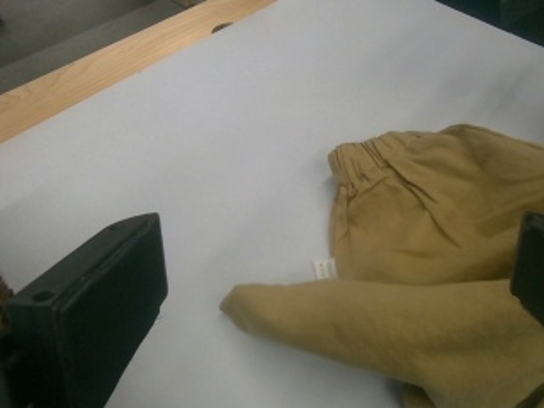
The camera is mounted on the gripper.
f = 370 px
The depth at the small white label @ (323,267) is 28 cm.
The depth at pixel (181,191) is 33 cm.
The depth at the garment @ (449,255) is 23 cm.
The depth at pixel (162,379) is 24 cm.
The depth at pixel (170,138) is 36 cm.
The depth at pixel (147,206) is 32 cm.
By my estimate, pixel (249,130) is 37 cm from the camera.
